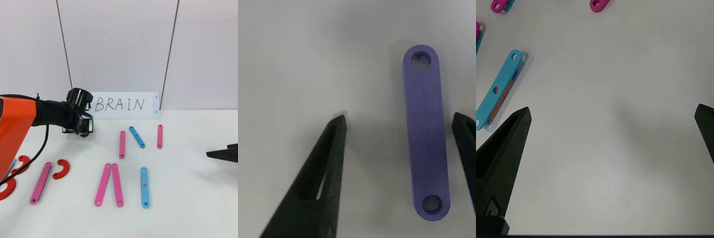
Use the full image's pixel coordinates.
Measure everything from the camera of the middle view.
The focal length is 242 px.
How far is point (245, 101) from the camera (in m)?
0.124
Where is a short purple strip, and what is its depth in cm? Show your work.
Pixel: (426, 133)
Edge pixels: (419, 45), (433, 221)
Size in pixels = sqrt((433 - 419)**2 + (221 - 45)**2) = 177 px
Actual size ~ 8.4 cm
Depth = focal length * actual size / size in pixels = 242 * 8.4 / 177 = 11.5 cm
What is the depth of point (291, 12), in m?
0.124
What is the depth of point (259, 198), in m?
0.123
